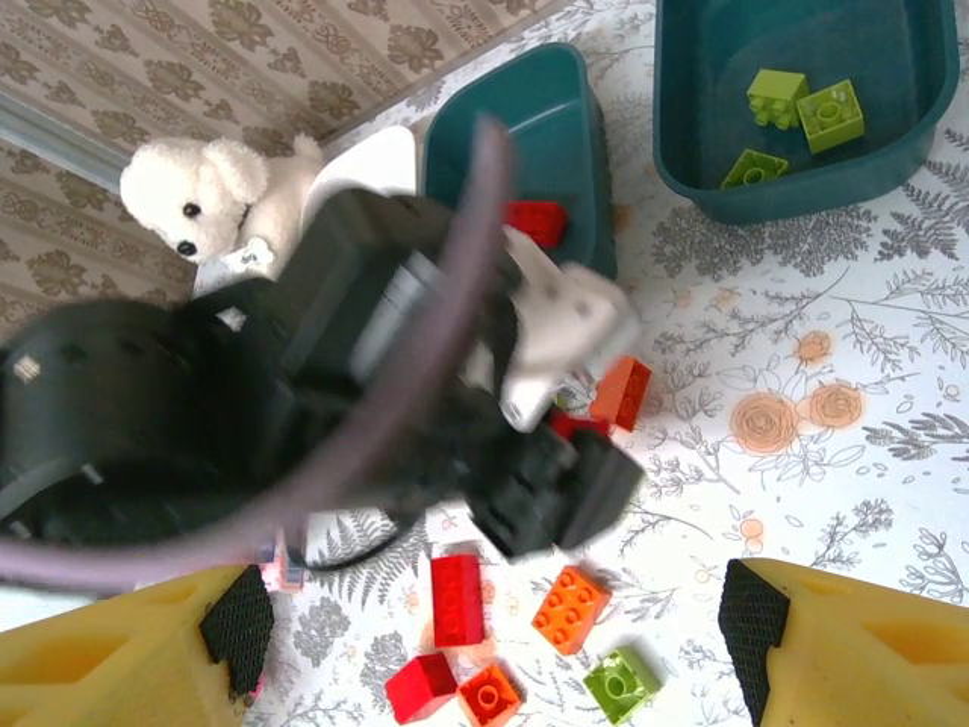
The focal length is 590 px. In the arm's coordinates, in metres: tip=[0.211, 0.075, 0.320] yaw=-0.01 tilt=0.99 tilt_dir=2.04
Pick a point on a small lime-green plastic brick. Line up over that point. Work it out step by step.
Small lime-green plastic brick: pixel (833, 117)
Spot straight below the gripper: (813, 596)
Error right in the image ≈ 0.076 m
Error up in the image ≈ 0.283 m
Image right, in the arm's axes = (cos(yaw), sin(yaw)) = (cos(-0.01), sin(-0.01)) = (1.000, -0.010)
Image up, in the arm's axes = (-sin(yaw), cos(yaw)) = (0.010, 1.000)
Move = error right × image right + error up × image up = 0.076 × (1.000, -0.010) + 0.283 × (0.010, 1.000) = (0.079, 0.282) m
New position = tip + move = (0.211, 0.075) + (0.079, 0.282) = (0.290, 0.357) m
Length of the move = √(0.079² + 0.282²) = 0.293 m
Lined up to begin with (within 0.02 m)? 0.293 ≥ 0.02, so no
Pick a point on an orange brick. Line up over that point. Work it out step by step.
Orange brick: pixel (577, 599)
Spot straight below the gripper: (813, 596)
Error right in the image ≈ -0.135 m
Error up in the image ≈ 0.004 m
Image right, in the arm's axes = (cos(yaw), sin(yaw)) = (cos(-0.01), sin(-0.01)) = (1.000, -0.010)
Image up, in the arm's axes = (-sin(yaw), cos(yaw)) = (0.010, 1.000)
Move = error right × image right + error up × image up = -0.135 × (1.000, -0.010) + 0.004 × (0.010, 1.000) = (-0.135, 0.005) m
New position = tip + move = (0.211, 0.075) + (-0.135, 0.005) = (0.076, 0.080) m
Length of the move = √((-0.135)² + 0.005²) = 0.135 m
Lined up to begin with (within 0.02 m)? 0.135 ≥ 0.02, so no
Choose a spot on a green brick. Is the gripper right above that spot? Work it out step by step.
Green brick: pixel (624, 685)
Spot straight below the gripper: (813, 596)
Error right in the image ≈ -0.110 m
Error up in the image ≈ -0.046 m
Image right, in the arm's axes = (cos(yaw), sin(yaw)) = (cos(-0.01), sin(-0.01)) = (1.000, -0.010)
Image up, in the arm's axes = (-sin(yaw), cos(yaw)) = (0.010, 1.000)
Move = error right × image right + error up × image up = -0.110 × (1.000, -0.010) + (-0.046) × (0.010, 1.000) = (-0.110, -0.045) m
New position = tip + move = (0.211, 0.075) + (-0.110, -0.045) = (0.101, 0.030) m
Length of the move = √((-0.110)² + (-0.045)²) = 0.119 m
Lined up (within 0.02 m)? 0.119 ≥ 0.02, so no
